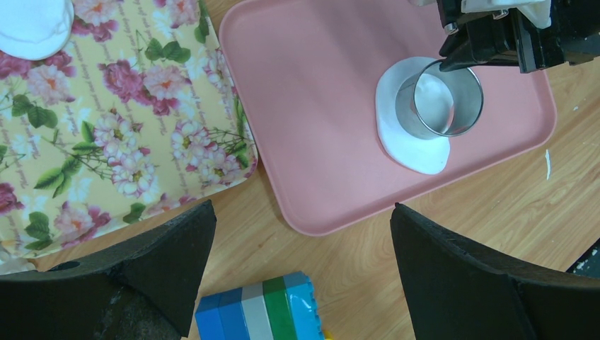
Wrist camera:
the floral cloth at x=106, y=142 left/right from fingers ... 0.170 m left
